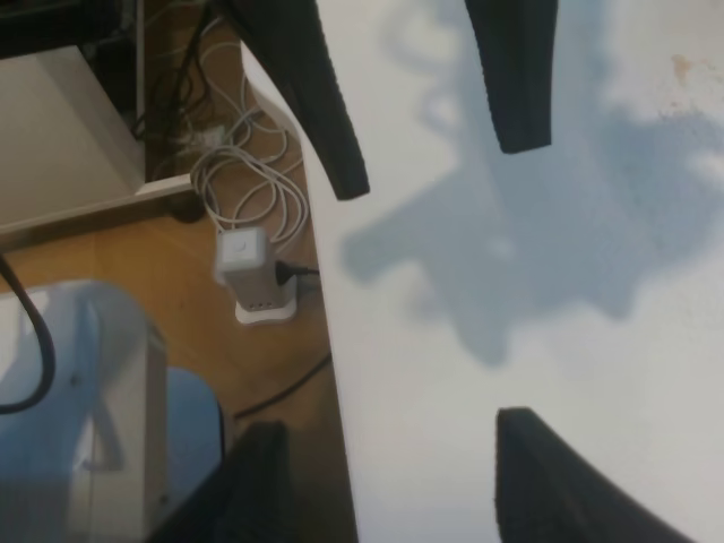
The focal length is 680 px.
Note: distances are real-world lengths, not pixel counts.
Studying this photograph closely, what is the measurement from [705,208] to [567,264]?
6.2 centimetres

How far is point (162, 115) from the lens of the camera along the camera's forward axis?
4.820 feet

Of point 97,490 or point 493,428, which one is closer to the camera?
point 493,428

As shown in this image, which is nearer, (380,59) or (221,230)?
(380,59)

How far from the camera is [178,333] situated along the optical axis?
121.9 cm

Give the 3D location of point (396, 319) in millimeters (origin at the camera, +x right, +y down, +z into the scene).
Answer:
(15, 17, 269)

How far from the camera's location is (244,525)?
0.088 metres

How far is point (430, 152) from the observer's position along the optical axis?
1.015 ft

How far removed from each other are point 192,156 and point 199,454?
3.104 ft

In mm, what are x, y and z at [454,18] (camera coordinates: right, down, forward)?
(48, -131, 351)

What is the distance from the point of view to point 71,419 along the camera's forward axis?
18.00 inches

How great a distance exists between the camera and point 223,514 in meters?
0.087

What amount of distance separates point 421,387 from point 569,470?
0.162m

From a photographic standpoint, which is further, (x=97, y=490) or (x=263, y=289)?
(x=263, y=289)

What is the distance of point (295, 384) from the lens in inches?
44.15

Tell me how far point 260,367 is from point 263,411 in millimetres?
84

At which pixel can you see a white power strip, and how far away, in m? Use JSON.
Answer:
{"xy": [257, 277], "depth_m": 1.108}

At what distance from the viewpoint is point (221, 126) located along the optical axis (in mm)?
1438
